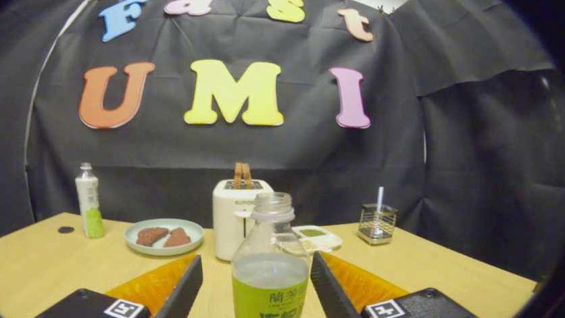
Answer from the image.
Operator: Could you estimate how far pixel 368,81 is from the camera? [inches]
Robot: around 33.9in
Operator: Which of these is closer to the viewer: pixel 301,188 or pixel 311,24?
Robot: pixel 301,188
Operator: What's the camera's distance to pixel 352,141? [inches]
Robot: around 31.8in
Operator: Is pixel 320,199 less than 60in away from where the picture was taken?
Robot: yes
Operator: Distance of pixel 313,128 from the lens? [inches]
Robot: around 30.2in
Operator: Let me know the depth of pixel 411,205. [inches]
Robot: around 33.9in
Operator: Calculate the distance from pixel 311,24 to pixel 313,128. [inches]
Robot: around 24.7in
